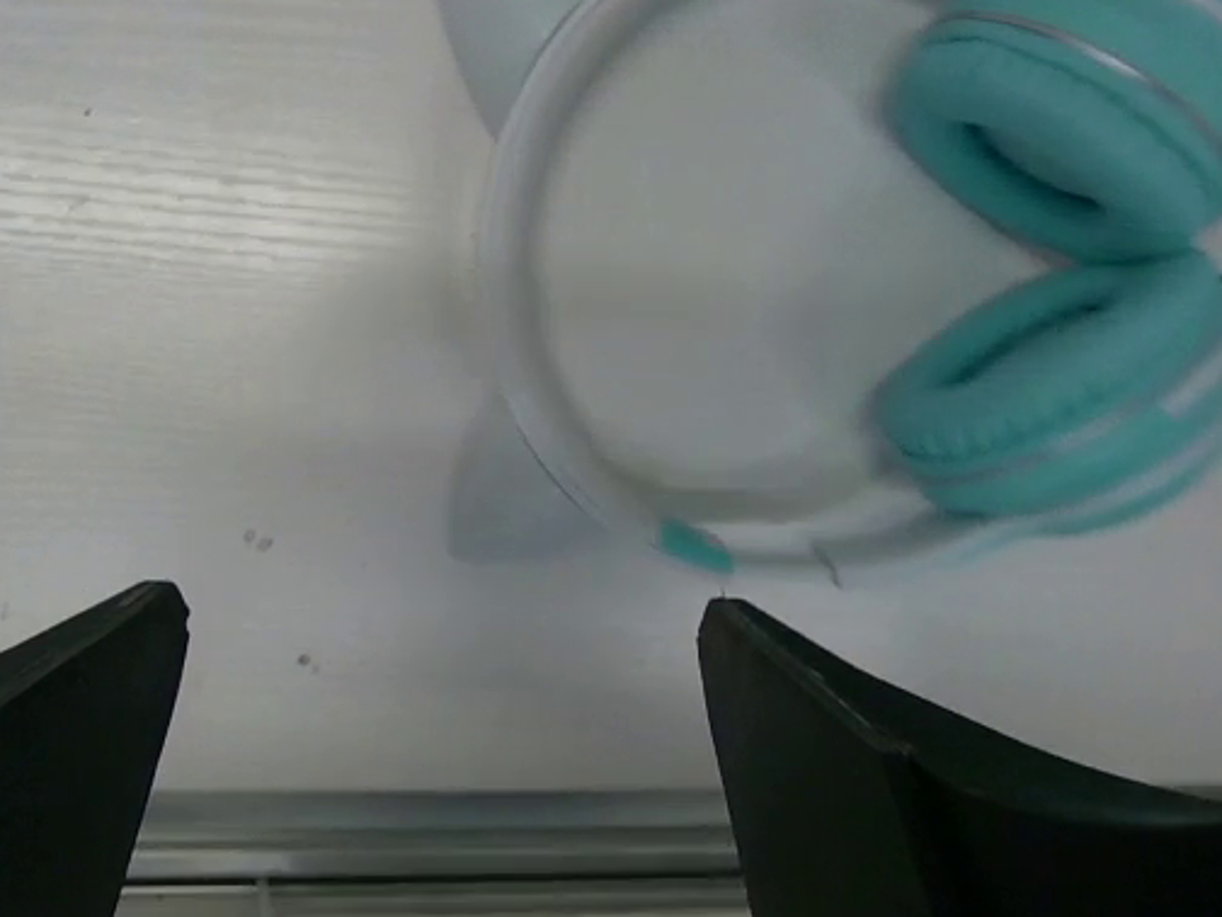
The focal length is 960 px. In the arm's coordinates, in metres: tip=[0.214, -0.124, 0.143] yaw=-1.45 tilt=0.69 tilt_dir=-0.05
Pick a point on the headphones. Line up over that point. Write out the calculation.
Headphones: at (1075, 95)
Going straight down, the gripper lands at: (393, 466)
Error right in the image ≈ 0.152 m
Error up in the image ≈ 0.094 m
Image right, in the arm's axes = (cos(yaw), sin(yaw)) = (cos(-1.45), sin(-1.45)) = (0.121, -0.993)
Image up, in the arm's axes = (-sin(yaw), cos(yaw)) = (0.993, 0.121)
Move = error right · image right + error up · image up = 0.152 · (0.121, -0.993) + 0.094 · (0.993, 0.121) = (0.112, -0.140) m
New position = tip + move = (0.214, -0.124) + (0.112, -0.140) = (0.326, -0.264) m
Length of the move = √(0.112² + (-0.140)²) = 0.179 m
Lined up already (within 0.02 m)? 0.179 ≥ 0.02, so no
